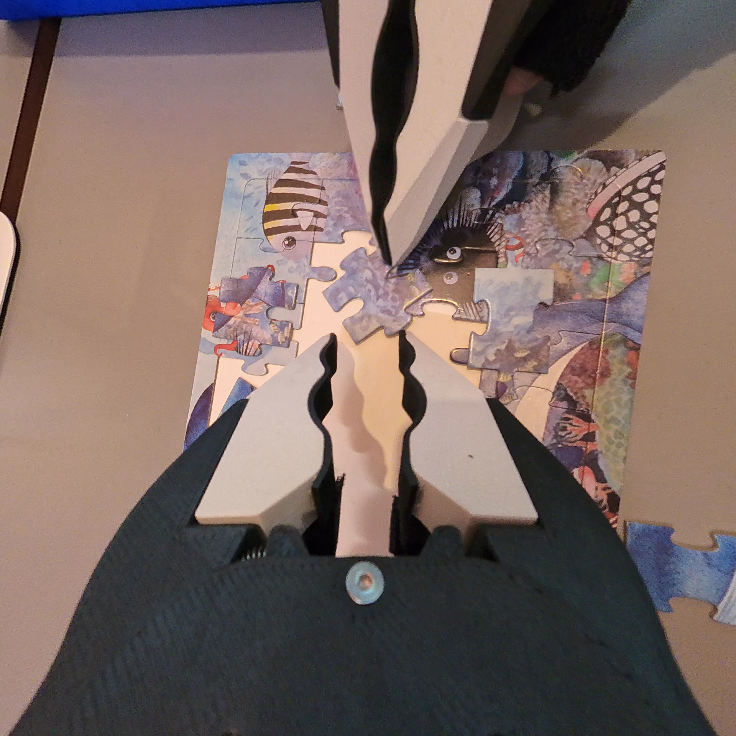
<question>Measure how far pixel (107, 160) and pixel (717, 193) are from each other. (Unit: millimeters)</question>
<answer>That's roughly 328 millimeters.</answer>
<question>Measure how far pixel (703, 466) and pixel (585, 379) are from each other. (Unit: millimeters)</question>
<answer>That's roughly 55 millimeters.</answer>
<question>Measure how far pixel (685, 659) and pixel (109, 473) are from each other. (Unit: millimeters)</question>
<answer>That's roughly 294 millimeters.</answer>
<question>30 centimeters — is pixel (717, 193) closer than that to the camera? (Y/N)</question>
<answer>Y</answer>
